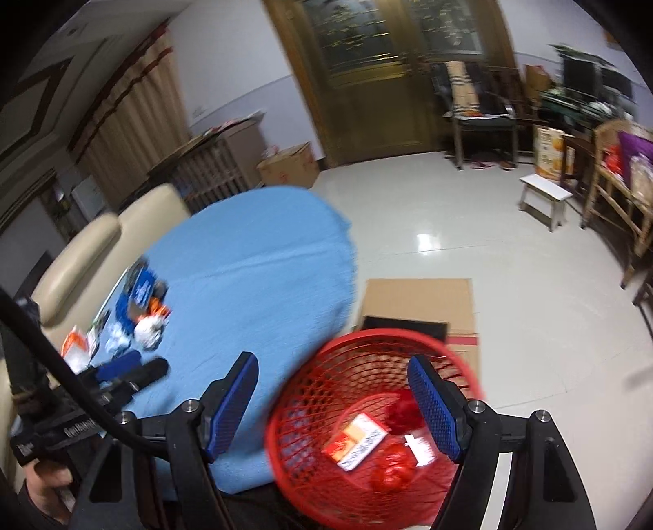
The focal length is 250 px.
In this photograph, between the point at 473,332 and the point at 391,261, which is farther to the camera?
the point at 391,261

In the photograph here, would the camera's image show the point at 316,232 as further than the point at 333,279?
Yes

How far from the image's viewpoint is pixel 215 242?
54.5 cm

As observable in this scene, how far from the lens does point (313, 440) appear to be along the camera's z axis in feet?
0.992

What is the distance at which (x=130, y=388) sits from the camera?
0.441 feet

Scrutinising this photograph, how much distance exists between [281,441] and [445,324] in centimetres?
32.9

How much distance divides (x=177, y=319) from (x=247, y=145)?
2.161 m

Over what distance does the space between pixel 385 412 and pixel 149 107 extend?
361.0cm

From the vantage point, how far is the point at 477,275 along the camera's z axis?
3.240ft

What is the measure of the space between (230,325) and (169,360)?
0.402 feet

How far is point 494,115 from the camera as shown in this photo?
130.0 cm

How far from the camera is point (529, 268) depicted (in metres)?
0.899

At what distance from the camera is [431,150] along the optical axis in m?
2.120

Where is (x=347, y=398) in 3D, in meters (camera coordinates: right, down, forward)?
(0.028, 0.172, 0.362)

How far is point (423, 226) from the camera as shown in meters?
1.336

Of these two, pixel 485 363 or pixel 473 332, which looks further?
pixel 485 363

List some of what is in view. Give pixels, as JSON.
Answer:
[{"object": "red mesh basket", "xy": [357, 408]}]

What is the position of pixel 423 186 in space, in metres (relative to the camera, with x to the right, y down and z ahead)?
(0.693, -0.741, 1.657)
